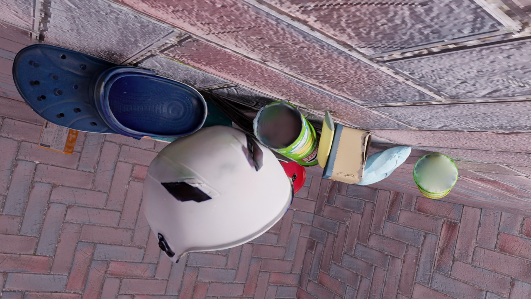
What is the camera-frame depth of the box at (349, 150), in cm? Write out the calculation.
Opposite edges: (353, 128), (341, 181)
Physical span parallel to the image plane ~ 9.5 cm
Span in the image = sqrt((353 - 341)**2 + (181 - 128)**2) = 54 px
Focal length ~ 380 px
Depth = focal length * physical span / span in the image = 380 * 9.5 / 54 = 66.9 cm
